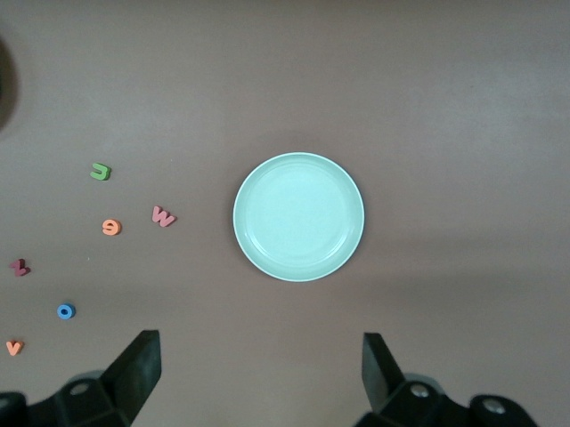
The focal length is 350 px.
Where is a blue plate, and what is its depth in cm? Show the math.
Pixel: (299, 206)
Endpoints: (233, 217), (363, 217)
Size in pixels = 363 - 233 = 130 px
Actual size ≈ 19.8 cm
Depth = focal length · actual size / size in pixels = 350 · 19.8 / 130 = 53.3 cm
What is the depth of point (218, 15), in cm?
50.8
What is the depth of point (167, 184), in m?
0.544
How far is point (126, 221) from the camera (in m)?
0.554
